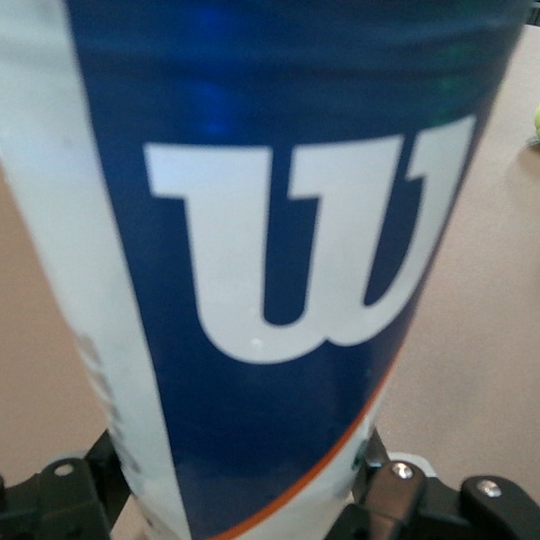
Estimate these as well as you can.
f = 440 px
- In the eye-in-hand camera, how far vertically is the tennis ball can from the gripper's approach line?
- 8 cm up
